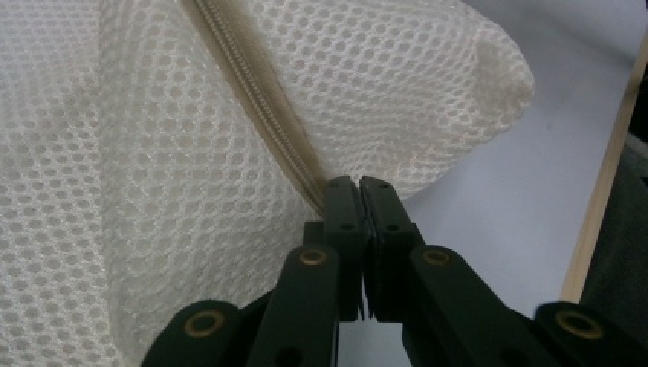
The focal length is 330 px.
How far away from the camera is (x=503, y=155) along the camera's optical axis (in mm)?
182

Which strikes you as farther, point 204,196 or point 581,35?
point 581,35

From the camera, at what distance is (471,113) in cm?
13.7

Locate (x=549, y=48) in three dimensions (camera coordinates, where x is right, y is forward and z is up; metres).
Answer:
(0.160, 0.233, 0.096)

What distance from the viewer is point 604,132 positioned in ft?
0.71

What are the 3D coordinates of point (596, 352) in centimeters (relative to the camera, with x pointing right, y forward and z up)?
(4.0, 4.8, -2.5)

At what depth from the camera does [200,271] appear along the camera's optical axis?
3.68 inches

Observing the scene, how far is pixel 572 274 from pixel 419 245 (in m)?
0.14

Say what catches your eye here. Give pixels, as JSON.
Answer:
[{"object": "zip", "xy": [255, 115]}]

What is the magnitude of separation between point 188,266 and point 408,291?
2.33 inches

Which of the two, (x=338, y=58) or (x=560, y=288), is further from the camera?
(x=560, y=288)

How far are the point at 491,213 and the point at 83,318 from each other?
0.556 ft

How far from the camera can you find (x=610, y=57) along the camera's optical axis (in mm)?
253

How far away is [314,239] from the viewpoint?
0.09 meters

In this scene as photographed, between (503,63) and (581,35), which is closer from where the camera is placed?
(503,63)

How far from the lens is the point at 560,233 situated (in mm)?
171

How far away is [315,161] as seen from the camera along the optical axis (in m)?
0.12

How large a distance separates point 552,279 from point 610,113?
0.14 metres
